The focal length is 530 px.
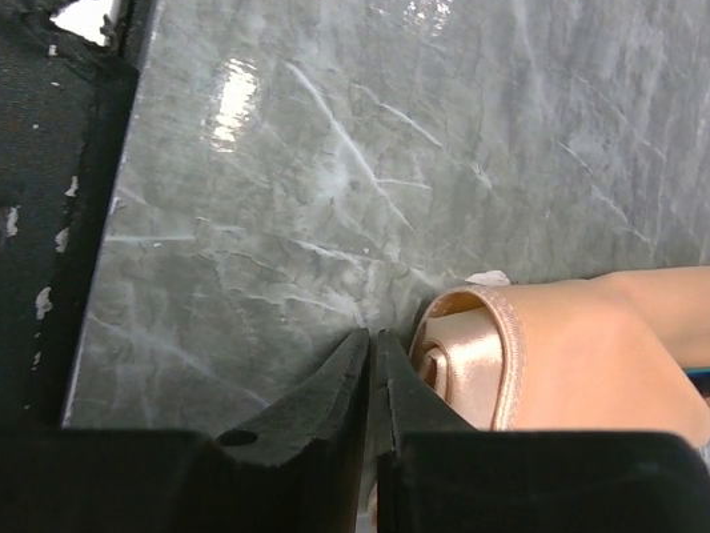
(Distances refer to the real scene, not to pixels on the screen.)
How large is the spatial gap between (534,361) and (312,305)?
6.7 centimetres

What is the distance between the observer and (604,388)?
0.168m

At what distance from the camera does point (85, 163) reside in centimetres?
11.1

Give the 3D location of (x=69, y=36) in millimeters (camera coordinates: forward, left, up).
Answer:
(106, 55, 45)

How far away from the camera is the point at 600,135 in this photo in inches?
7.21

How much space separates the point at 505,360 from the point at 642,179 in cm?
11.1

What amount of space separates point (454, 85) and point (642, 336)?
0.349ft

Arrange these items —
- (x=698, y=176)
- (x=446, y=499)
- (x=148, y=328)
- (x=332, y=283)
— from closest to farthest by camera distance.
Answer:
(x=446, y=499), (x=148, y=328), (x=332, y=283), (x=698, y=176)

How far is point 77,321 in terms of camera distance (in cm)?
11.6

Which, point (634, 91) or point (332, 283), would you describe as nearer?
point (332, 283)

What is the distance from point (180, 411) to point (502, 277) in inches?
4.21

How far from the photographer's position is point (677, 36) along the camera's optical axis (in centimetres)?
19.3

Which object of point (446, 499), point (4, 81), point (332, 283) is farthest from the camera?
point (332, 283)

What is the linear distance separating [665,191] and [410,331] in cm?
13.1

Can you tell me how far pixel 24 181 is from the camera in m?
0.107

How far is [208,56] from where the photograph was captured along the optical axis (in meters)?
0.119

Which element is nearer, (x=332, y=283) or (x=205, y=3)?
(x=205, y=3)

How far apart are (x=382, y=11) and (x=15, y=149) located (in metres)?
0.090

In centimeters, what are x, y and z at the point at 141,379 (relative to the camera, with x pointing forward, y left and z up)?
(12.5, 5.0, -2.6)

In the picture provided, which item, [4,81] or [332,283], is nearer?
[4,81]

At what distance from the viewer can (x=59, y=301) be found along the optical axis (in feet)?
0.372

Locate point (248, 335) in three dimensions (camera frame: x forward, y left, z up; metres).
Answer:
(0.135, 0.027, -0.018)

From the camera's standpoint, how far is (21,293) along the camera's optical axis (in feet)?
0.360
